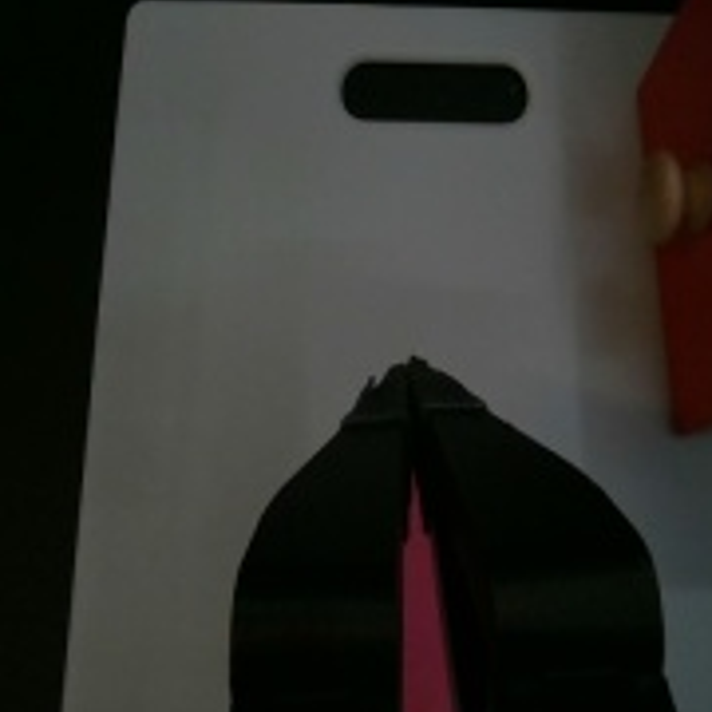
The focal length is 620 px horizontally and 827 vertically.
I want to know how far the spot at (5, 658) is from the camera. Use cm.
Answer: The depth is 24.7 centimetres.
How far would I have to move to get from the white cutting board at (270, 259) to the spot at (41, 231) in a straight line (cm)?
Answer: About 10.2 centimetres.
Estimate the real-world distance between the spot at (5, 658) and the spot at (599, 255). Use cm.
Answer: I'd say 27.2 centimetres.
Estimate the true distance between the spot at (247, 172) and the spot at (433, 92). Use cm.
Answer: I'd say 8.9 centimetres.
